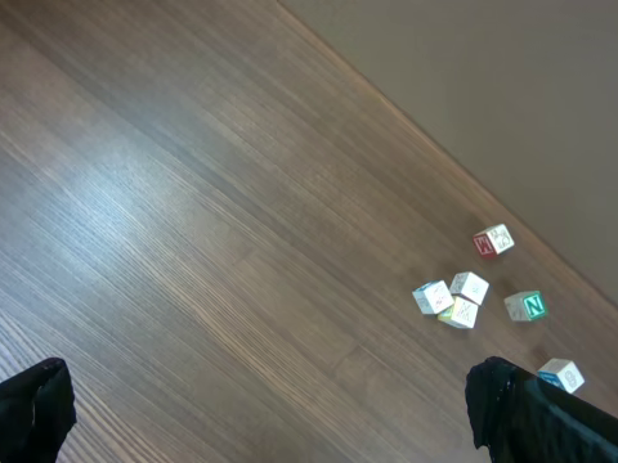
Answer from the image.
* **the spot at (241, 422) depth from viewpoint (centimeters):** 43.9
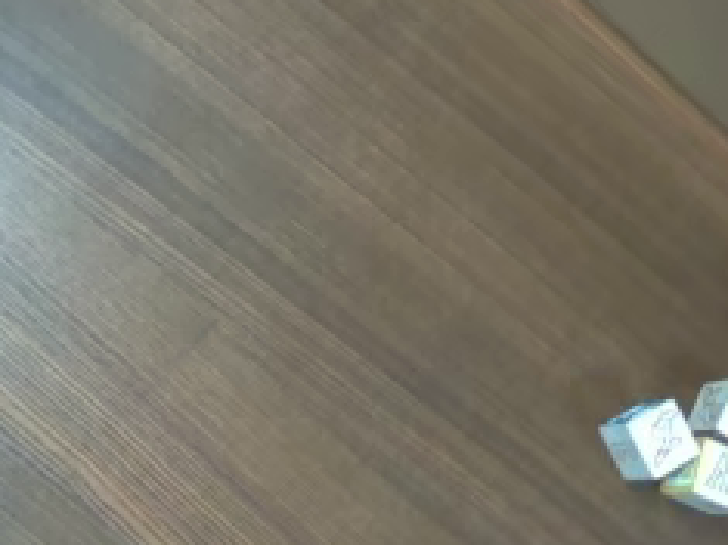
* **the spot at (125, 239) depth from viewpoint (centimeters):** 48.0
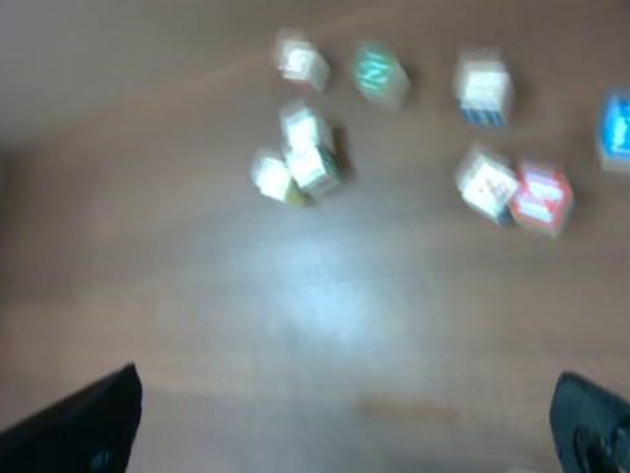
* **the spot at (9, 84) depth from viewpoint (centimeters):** 60.6
